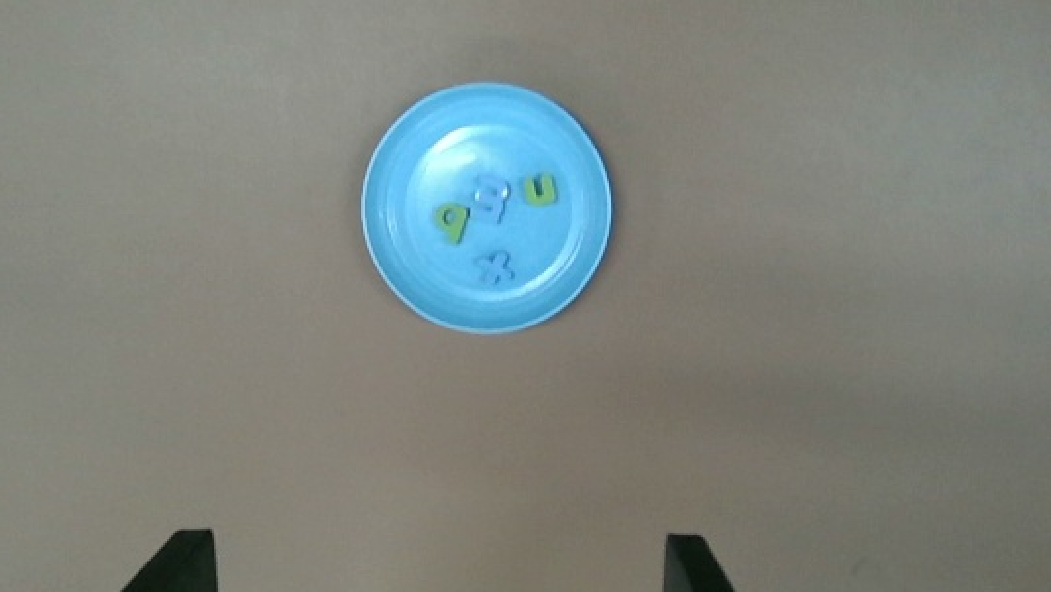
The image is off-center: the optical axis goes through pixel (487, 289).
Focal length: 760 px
Operator: Tell me the x, y and z of the small green letter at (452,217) as seen from the camera, in cm, with x right, y down, z forward.
Robot: [-2.9, -5.9, 62.7]
